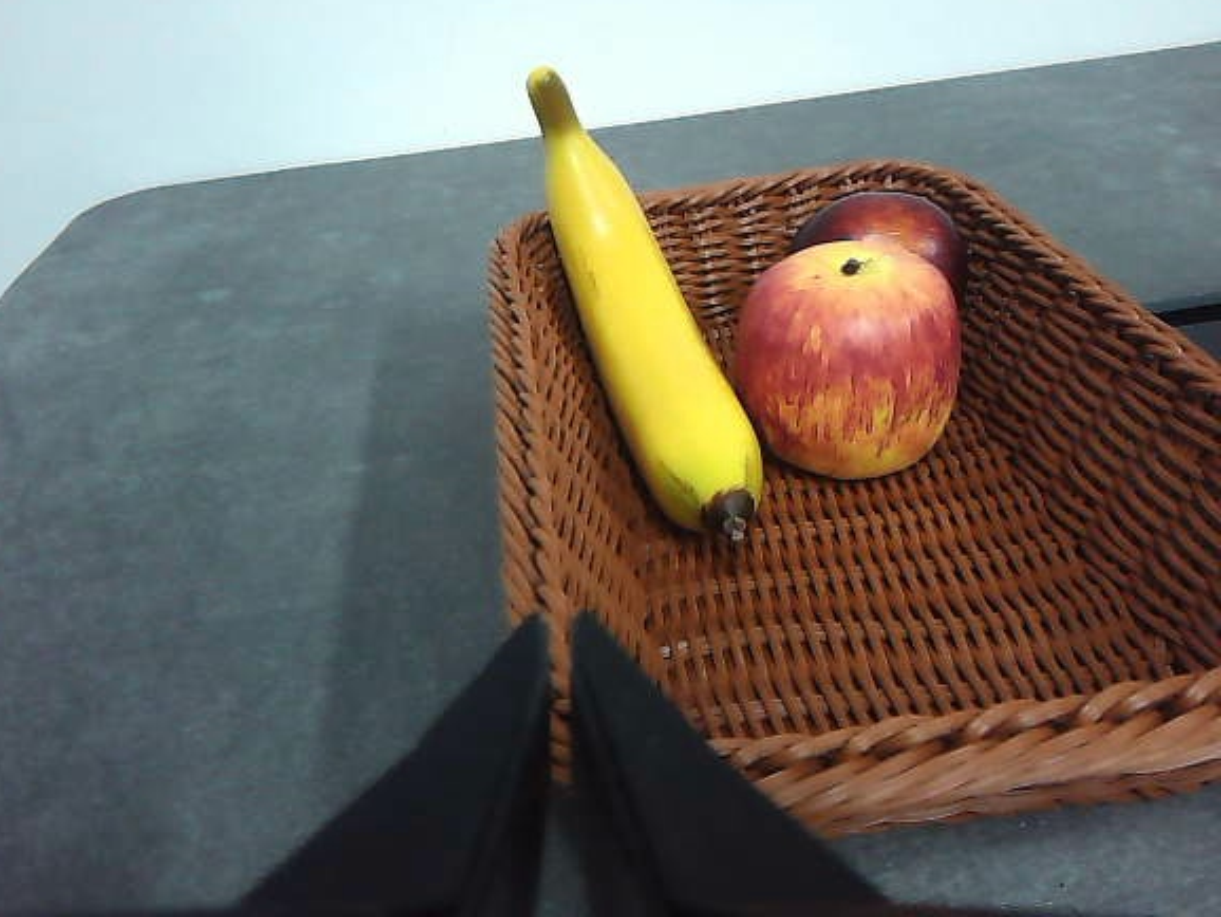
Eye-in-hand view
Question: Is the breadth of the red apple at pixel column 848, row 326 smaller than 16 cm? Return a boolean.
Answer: True

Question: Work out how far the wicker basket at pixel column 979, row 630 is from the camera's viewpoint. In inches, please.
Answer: Its depth is about 10.2 in.

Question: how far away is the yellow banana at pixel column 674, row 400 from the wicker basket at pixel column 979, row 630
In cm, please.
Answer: Just about 10.5 cm.

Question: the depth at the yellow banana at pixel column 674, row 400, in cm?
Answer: 29.3 cm, roughly.

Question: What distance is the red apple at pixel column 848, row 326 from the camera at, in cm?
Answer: Its depth is about 28.2 cm.

